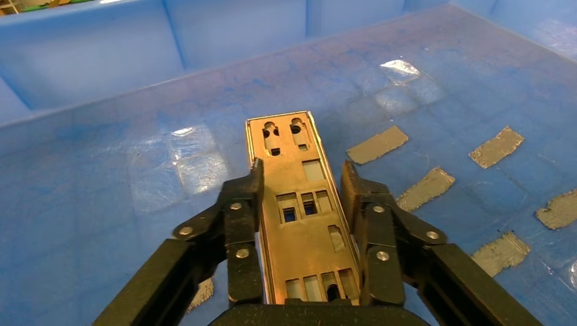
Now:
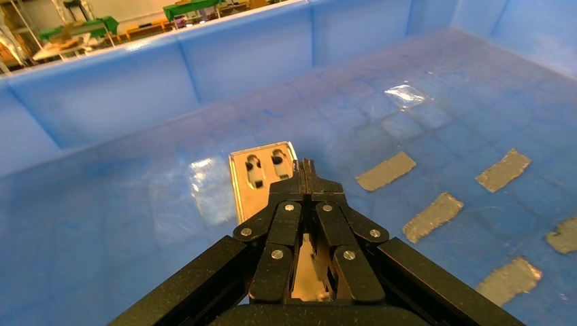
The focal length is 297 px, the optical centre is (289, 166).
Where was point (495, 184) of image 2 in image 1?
[487, 160]
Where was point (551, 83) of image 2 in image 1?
[548, 64]
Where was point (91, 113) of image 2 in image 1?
[65, 73]
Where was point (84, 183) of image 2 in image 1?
[57, 147]
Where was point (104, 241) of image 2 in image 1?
[76, 207]
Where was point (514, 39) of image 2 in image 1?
[513, 18]
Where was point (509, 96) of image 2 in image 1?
[505, 74]
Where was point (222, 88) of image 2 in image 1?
[209, 55]
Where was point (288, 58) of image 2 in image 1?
[280, 27]
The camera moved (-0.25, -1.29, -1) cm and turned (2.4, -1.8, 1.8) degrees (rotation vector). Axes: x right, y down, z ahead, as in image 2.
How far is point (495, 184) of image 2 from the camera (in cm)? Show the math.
Match in image 1: (487, 160)
Lens distortion: small
Without the rotation = (487, 160) rotated by (-2.4, 1.8, -1.8) degrees = (501, 166)
Parallax in y = 166 - 184 = -18 px
Pixels from centre = 166 - 166 = 0 px
Depth = (focal length × move down - pixels from centre × move ahead) / parallax = (297 × (-1.29) - 0 × (-1)) / (-18) = (-383.13 - 0) / (-18) = -383.13 / (-18) = 21.3 cm
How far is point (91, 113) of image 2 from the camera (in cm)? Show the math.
Match in image 1: (65, 73)
Lens distortion: small
Without the rotation = (65, 73) rotated by (-2.4, 1.8, -1.8) degrees = (79, 95)
Parallax in y = 95 - 113 = -18 px
Pixels from centre = 95 - 166 = -71 px
Depth = (focal length × move down - pixels from centre × move ahead) / parallax = (297 × (-1.29) - (-71) × (-1)) / (-18) = (-383.13 - 71) / (-18) = -454.13 / (-18) = 25.2 cm
